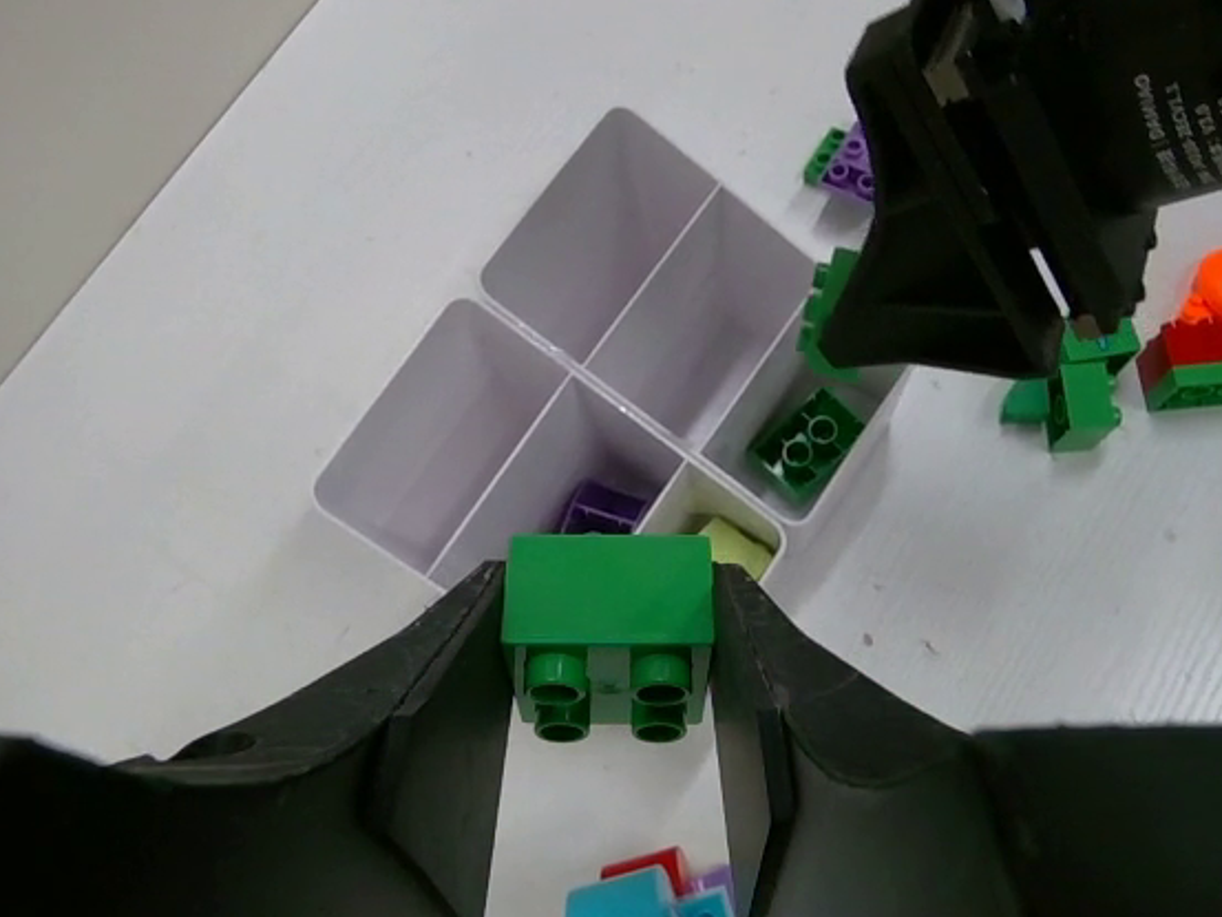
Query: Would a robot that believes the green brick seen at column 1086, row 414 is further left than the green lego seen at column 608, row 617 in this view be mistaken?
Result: yes
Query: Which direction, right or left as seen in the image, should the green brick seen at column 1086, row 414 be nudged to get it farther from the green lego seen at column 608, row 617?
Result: right
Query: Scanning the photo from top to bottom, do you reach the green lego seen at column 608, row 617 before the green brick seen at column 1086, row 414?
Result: no
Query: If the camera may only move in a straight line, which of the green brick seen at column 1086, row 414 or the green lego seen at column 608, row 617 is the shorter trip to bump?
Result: the green lego
